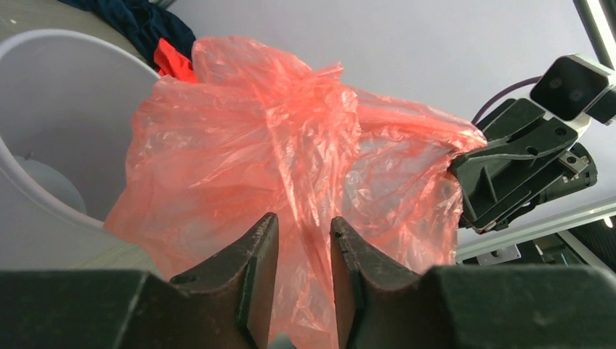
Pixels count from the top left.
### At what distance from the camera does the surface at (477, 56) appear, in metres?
0.738

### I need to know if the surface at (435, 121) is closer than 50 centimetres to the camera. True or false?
True

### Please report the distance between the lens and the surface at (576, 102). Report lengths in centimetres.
25.3

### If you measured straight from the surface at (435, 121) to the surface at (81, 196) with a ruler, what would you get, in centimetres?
59.7

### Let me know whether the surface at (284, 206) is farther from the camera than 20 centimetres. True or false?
False

